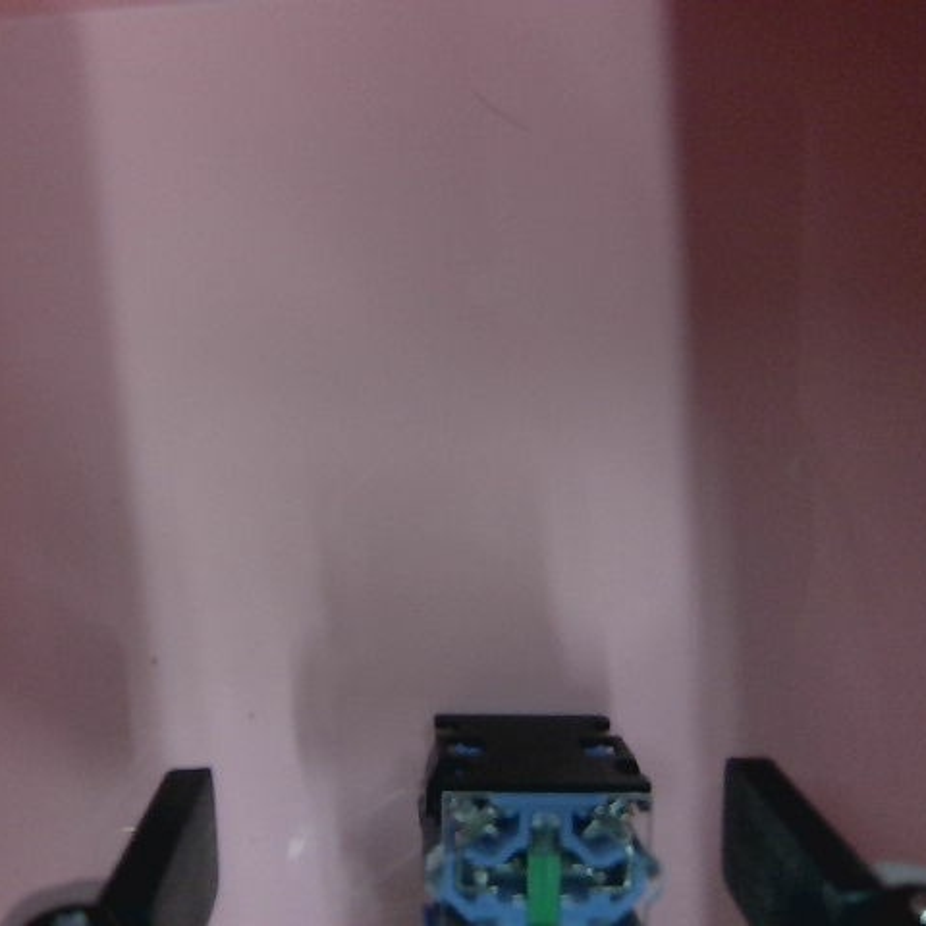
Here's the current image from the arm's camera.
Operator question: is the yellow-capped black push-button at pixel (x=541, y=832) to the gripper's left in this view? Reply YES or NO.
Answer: NO
